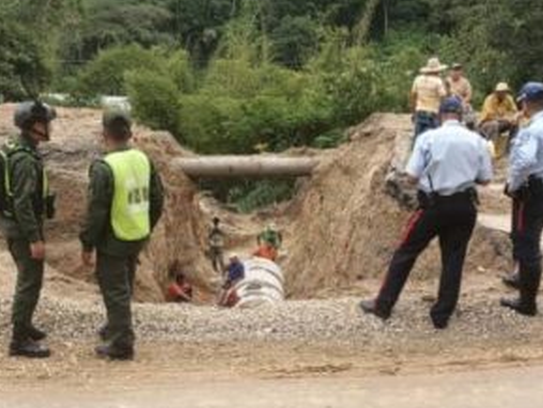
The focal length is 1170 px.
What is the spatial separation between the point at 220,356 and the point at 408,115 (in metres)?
14.7

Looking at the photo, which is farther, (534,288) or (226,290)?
(226,290)

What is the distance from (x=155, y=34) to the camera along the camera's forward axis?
227 ft

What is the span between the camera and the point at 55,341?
8392 millimetres

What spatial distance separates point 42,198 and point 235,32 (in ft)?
131

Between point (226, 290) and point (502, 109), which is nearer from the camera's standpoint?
point (226, 290)

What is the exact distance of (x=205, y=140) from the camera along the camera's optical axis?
2703 cm

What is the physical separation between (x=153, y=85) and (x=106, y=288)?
20946 mm

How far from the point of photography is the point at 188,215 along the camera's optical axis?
21.0 meters

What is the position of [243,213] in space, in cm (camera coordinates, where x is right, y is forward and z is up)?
(-64, 2682, -22)

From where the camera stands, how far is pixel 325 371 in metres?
7.89

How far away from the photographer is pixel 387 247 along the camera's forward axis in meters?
14.9

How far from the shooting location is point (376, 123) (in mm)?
21709

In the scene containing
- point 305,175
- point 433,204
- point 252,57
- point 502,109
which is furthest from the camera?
point 252,57

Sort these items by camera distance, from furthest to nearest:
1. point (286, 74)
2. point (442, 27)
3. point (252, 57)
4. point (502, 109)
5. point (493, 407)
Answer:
1. point (442, 27)
2. point (252, 57)
3. point (286, 74)
4. point (502, 109)
5. point (493, 407)

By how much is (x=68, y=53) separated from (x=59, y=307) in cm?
5105

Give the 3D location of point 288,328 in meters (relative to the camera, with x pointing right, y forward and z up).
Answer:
(0.13, 8.92, -0.95)

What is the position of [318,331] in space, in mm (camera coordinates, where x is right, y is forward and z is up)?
(356, 8845, -968)

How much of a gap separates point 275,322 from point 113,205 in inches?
69.3

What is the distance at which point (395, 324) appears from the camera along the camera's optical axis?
9058 millimetres

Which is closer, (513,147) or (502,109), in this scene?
(513,147)

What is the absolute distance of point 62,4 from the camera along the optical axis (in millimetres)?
34240

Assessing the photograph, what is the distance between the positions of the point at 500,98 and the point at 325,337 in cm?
1072
